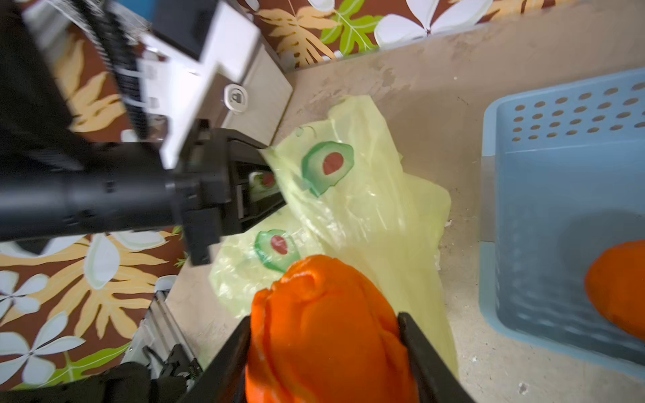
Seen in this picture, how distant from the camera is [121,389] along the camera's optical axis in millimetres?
331

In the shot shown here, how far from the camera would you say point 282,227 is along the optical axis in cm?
17.9

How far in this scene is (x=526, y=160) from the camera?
27.0 centimetres

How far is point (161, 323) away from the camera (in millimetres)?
560

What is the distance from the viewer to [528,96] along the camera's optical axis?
0.219 meters

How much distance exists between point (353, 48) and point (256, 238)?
572 mm

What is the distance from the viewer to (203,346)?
452 mm

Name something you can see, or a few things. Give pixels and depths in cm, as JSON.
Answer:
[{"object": "light-blue basket", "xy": [558, 175], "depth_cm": 24.8}]

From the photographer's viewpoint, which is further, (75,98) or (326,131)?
(75,98)

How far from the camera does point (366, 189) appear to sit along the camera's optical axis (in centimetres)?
16.0

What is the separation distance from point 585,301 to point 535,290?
1.28 inches

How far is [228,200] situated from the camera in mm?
134

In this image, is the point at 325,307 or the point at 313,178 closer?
the point at 325,307

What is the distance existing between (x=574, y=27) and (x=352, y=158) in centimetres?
39.0

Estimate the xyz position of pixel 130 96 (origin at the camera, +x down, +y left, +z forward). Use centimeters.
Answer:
(-5.5, 10.8, 12.7)

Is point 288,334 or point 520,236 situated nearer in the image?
point 288,334

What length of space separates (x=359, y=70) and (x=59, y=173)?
525 mm

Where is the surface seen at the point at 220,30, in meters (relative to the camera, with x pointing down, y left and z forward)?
(-0.082, 0.052, 0.117)
